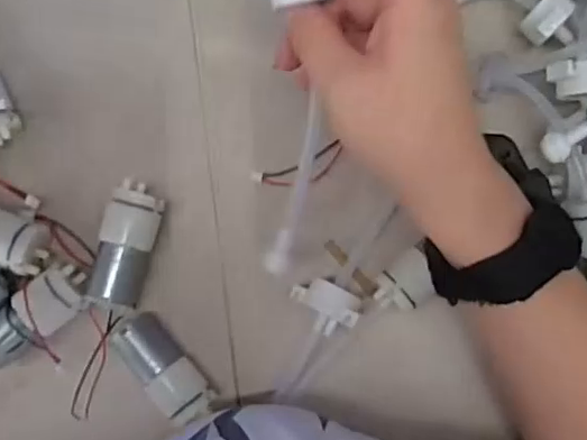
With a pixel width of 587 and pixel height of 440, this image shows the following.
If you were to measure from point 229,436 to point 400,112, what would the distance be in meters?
0.154

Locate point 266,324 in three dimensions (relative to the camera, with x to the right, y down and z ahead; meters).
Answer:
(-0.014, 0.058, 0.358)

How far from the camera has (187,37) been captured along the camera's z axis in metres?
0.363

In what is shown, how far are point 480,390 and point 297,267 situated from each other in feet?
0.397

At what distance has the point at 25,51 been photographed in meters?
0.366

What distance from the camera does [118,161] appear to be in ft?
1.198

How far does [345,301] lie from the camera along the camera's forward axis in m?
0.332

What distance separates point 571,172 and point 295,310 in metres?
0.161

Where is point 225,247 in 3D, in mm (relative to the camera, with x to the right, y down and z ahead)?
(-36, 16, 360)

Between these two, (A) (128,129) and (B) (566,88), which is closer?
(B) (566,88)

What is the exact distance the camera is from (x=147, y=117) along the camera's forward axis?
14.45 inches

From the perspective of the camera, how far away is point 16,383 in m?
0.360

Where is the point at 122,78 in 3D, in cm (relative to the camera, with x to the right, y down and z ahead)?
(-8.9, -7.5, 36.7)

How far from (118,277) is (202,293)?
0.045 m

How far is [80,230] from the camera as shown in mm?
359

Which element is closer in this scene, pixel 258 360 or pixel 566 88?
pixel 566 88

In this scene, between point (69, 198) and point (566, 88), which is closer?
point (566, 88)

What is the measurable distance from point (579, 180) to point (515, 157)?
40 millimetres

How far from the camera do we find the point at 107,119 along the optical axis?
0.367 metres

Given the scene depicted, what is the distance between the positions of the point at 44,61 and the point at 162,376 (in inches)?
6.94

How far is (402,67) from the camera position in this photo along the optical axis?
0.784 ft
